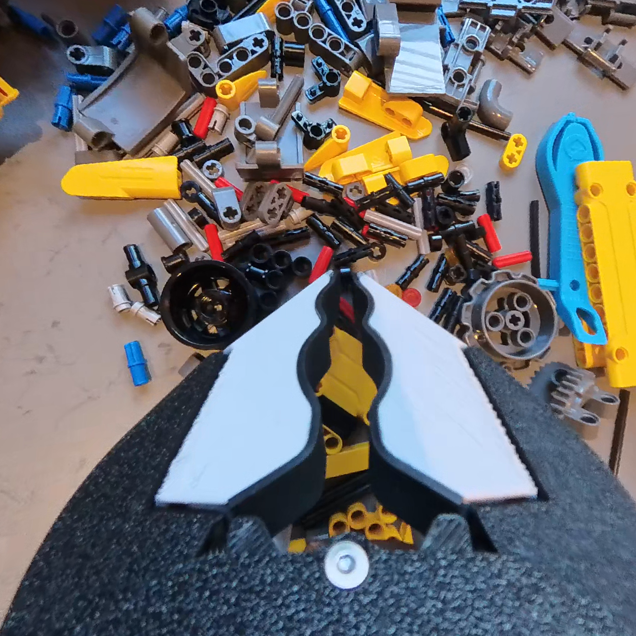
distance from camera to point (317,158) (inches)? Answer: 6
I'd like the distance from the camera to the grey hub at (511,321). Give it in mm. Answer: 148
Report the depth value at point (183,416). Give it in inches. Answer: 3
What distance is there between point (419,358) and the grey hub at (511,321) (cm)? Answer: 8
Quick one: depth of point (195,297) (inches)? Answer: 6
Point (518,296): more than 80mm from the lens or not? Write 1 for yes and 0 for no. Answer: 1
